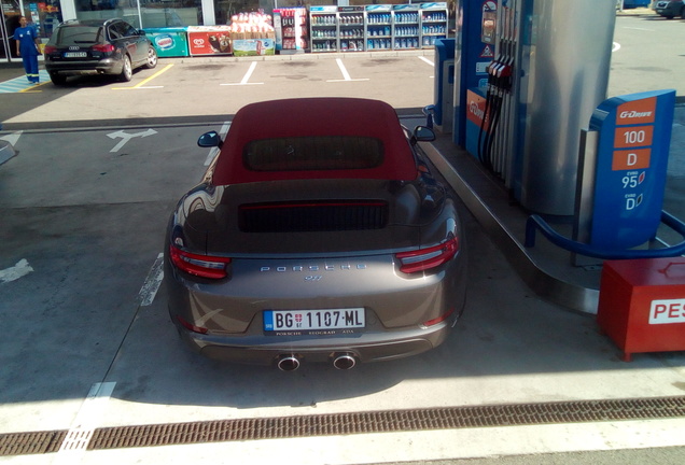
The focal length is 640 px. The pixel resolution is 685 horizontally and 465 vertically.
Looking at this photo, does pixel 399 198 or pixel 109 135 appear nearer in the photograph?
pixel 399 198

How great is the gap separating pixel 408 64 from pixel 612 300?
639 inches

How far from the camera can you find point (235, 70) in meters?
19.2

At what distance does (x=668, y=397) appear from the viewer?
3.71 m

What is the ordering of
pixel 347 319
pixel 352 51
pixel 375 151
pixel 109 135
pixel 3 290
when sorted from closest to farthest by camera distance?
1. pixel 347 319
2. pixel 375 151
3. pixel 3 290
4. pixel 109 135
5. pixel 352 51

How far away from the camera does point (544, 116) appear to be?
5852mm

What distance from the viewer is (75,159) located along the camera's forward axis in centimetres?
948

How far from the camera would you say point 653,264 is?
418 cm

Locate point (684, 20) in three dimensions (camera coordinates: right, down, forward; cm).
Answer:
(1729, -1070, 3247)

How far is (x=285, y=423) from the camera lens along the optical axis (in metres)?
3.58

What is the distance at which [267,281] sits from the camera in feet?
11.1

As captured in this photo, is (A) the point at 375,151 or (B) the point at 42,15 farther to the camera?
(B) the point at 42,15

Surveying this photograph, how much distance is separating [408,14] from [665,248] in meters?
19.0

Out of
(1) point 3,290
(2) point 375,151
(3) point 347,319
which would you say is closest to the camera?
(3) point 347,319

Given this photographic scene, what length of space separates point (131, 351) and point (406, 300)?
2008 millimetres

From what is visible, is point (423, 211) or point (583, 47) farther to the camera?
point (583, 47)

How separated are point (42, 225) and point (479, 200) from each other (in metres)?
4.59

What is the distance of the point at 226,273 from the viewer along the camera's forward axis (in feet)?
11.3

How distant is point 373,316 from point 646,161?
266 centimetres

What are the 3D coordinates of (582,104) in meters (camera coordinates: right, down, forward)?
(2.14, -1.14, 5.73)

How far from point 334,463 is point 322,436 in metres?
0.22

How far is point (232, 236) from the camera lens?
356 cm

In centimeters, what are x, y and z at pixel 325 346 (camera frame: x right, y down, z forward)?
(-9, 61, 347)
